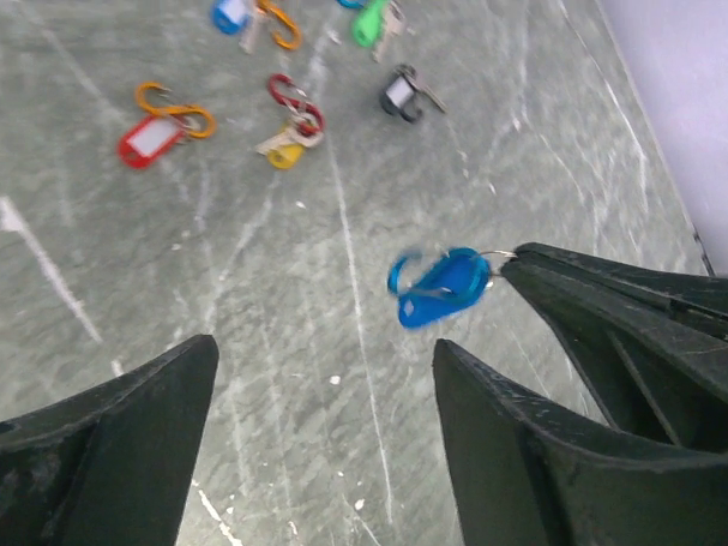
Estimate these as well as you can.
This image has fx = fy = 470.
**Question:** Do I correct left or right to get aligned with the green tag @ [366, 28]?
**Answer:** right

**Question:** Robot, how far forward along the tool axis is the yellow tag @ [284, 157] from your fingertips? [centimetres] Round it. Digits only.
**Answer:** 21

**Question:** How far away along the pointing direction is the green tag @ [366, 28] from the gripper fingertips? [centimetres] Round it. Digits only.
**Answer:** 32

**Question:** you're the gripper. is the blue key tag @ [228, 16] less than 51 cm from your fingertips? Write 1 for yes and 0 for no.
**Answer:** 1

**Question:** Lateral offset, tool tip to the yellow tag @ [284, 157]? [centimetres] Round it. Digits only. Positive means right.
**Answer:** -5

